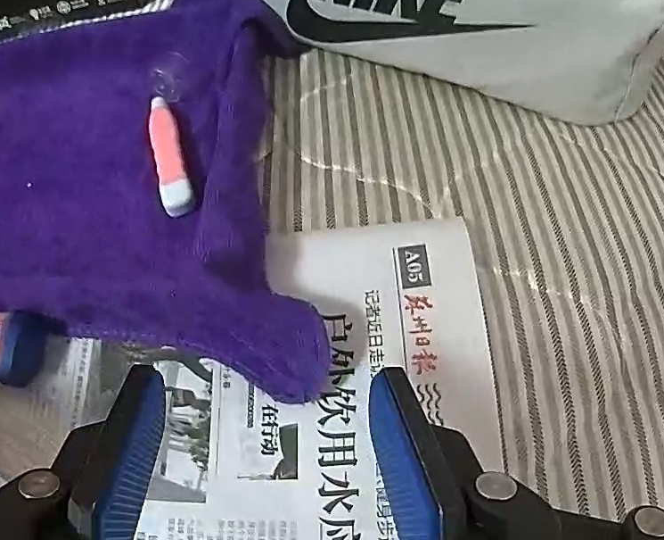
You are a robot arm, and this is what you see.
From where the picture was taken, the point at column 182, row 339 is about 0.224 m away.
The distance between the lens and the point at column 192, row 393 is 0.222 m.
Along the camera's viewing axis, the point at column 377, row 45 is 0.296 m out.
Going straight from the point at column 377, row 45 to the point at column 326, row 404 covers 0.202 m.
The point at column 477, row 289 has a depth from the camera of 0.229 m.
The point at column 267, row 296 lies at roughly 0.206 m from the camera.
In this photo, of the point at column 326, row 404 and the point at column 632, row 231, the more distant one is the point at column 632, row 231.
